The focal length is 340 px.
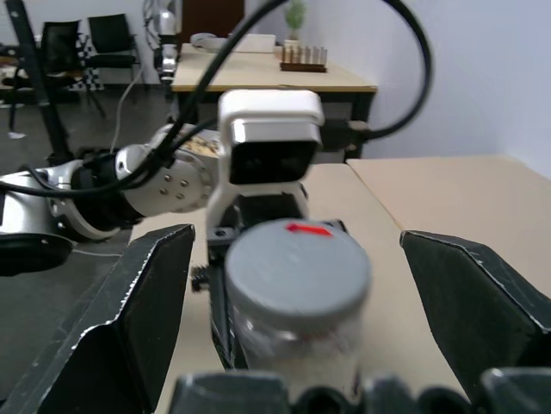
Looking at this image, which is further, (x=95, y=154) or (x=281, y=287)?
(x=95, y=154)

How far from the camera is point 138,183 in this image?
0.775 feet

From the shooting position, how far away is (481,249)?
0.248 feet

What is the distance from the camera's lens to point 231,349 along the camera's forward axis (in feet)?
0.433

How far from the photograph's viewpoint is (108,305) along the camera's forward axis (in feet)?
0.198

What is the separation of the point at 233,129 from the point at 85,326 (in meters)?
0.110

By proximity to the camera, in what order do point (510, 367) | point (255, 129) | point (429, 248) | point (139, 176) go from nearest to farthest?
point (510, 367) < point (429, 248) < point (255, 129) < point (139, 176)

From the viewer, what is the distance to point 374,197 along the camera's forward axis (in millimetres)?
579

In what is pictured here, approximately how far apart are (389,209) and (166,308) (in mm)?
516

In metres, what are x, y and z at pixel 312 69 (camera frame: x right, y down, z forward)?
(0.170, -0.564, 1.399)

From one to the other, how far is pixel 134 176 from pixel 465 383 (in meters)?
0.200

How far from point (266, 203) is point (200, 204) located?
0.108 m

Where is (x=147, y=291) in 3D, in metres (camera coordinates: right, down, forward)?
(-0.024, 0.017, 0.067)

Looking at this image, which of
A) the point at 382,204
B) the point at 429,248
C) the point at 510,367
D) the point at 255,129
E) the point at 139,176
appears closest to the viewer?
the point at 510,367

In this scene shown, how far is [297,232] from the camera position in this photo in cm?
12.7

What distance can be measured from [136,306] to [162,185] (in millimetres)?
206

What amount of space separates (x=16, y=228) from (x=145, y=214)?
93mm

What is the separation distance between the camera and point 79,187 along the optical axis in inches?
10.24

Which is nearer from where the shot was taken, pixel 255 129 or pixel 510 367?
pixel 510 367

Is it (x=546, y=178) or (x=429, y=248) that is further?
(x=546, y=178)

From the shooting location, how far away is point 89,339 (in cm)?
5.6

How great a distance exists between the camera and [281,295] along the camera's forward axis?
0.097 metres

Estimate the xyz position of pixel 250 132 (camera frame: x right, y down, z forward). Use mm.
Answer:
(-9, -32, 150)
